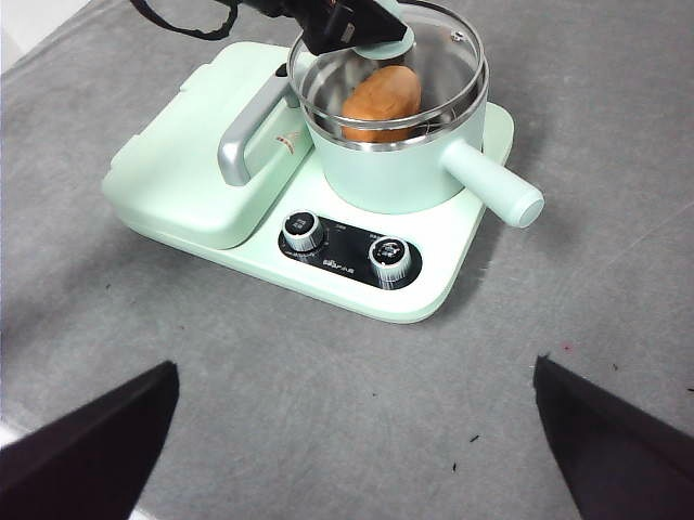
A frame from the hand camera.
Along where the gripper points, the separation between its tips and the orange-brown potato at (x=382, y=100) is 0.316 meters.
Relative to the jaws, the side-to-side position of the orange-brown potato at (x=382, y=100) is 0.021 meters right.
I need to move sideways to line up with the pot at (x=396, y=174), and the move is 0.032 meters right.
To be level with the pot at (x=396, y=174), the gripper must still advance 0.286 meters.
